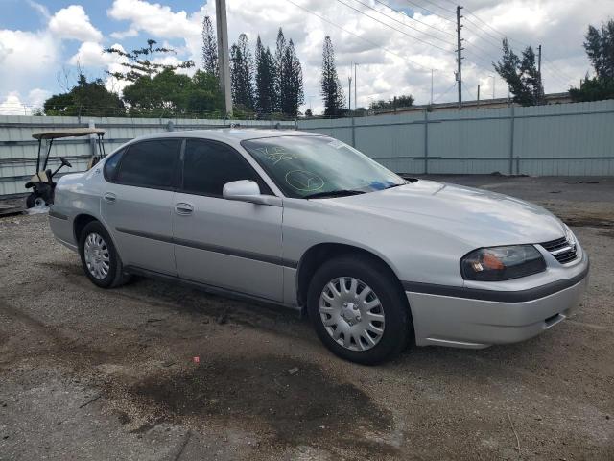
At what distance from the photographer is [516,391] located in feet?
10.3

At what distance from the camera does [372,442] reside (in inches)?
105

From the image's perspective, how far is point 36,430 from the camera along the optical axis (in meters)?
2.83

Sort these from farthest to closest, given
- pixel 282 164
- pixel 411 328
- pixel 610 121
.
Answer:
pixel 610 121 → pixel 282 164 → pixel 411 328

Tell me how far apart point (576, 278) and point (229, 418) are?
7.56 ft

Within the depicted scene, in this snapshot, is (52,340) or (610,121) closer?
(52,340)

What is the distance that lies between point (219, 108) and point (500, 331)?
1589 inches

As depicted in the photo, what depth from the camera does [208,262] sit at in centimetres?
417

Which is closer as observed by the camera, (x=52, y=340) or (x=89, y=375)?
(x=89, y=375)

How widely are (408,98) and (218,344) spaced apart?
72.6 metres

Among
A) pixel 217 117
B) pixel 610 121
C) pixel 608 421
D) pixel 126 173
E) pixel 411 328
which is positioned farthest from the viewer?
pixel 217 117

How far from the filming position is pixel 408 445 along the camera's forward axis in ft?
8.62

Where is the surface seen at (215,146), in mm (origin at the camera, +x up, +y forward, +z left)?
(698, 4309, 762)

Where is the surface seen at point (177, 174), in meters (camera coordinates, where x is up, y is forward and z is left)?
(0.48, 4.47, 1.12)

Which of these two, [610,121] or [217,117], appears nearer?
[610,121]

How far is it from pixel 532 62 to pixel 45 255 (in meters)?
50.3

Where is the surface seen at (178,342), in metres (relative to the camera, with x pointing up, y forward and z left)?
(-0.86, 4.00, 0.99)

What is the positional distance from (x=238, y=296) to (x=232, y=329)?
1.06ft

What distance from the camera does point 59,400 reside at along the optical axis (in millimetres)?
3154

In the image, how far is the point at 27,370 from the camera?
11.8ft

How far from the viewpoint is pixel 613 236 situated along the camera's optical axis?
23.9 ft

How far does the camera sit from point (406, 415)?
2904 millimetres

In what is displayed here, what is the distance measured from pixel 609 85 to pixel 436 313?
37.0 m
